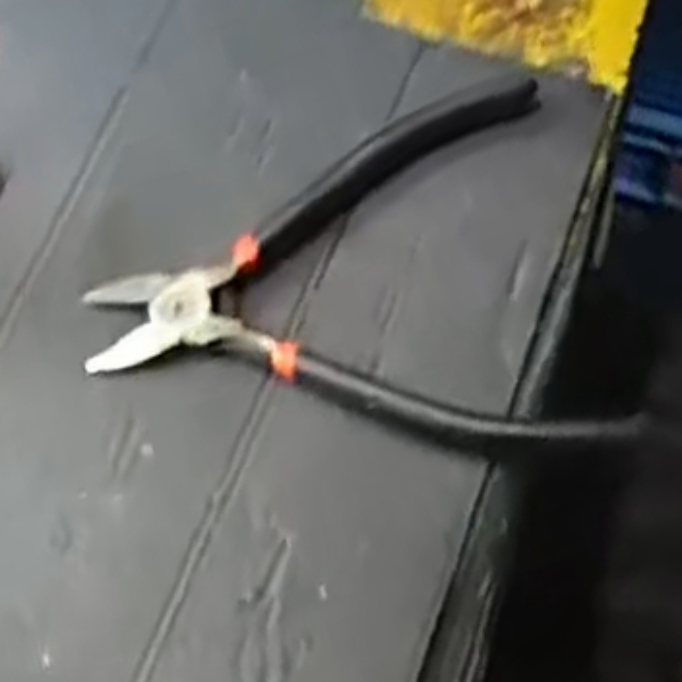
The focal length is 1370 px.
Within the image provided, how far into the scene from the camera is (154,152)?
42.8 cm

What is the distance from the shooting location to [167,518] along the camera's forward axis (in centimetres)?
37.6

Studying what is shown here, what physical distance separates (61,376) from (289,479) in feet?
0.24

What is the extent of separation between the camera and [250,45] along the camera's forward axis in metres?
0.43

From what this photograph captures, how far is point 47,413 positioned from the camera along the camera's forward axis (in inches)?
15.14

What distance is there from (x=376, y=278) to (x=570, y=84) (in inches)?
3.60

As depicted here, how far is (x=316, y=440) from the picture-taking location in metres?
0.38

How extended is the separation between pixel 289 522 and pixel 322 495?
12mm

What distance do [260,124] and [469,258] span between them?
3.24 inches

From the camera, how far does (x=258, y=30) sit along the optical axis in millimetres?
438

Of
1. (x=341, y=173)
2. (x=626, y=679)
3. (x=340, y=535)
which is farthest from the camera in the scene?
(x=626, y=679)

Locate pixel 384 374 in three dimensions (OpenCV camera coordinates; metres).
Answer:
(0.012, 0.010, 0.391)

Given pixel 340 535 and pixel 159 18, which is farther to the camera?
pixel 159 18

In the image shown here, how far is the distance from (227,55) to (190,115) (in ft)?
0.07

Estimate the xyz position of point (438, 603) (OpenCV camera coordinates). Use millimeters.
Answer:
(26, 69, 360)

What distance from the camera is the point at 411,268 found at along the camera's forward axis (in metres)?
0.41

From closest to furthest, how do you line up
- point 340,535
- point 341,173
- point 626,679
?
point 340,535 < point 341,173 < point 626,679

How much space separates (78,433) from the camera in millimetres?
384

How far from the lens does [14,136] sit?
42.1cm

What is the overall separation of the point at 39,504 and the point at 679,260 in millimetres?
698

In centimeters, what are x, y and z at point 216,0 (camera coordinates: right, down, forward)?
(-4.1, -11.2, 45.1)

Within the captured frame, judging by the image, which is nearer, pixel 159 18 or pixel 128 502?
pixel 128 502

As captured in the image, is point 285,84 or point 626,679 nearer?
point 285,84
